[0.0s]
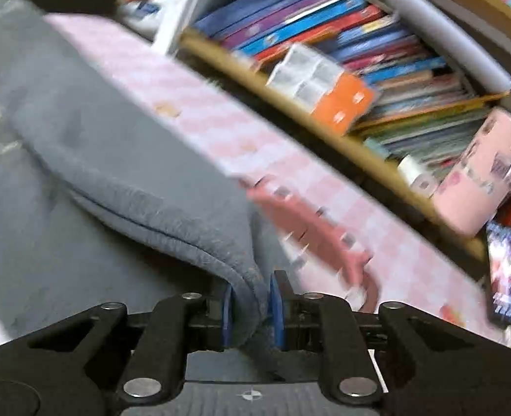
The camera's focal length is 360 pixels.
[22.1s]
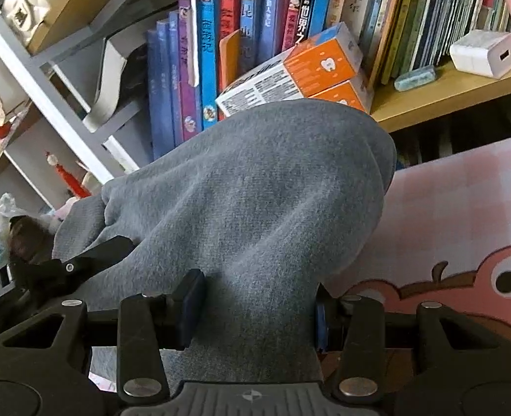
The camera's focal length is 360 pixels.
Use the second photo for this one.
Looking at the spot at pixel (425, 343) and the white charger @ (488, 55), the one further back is the white charger @ (488, 55).
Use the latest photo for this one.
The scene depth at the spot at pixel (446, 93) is 25.2 cm.
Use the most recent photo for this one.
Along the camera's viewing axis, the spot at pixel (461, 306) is 16.5 cm out.
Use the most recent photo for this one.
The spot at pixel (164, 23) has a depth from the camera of 37.9 cm.
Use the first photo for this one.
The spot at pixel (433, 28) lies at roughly 36.9 cm from the camera.
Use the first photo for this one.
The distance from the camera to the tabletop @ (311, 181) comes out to 42.5 cm.
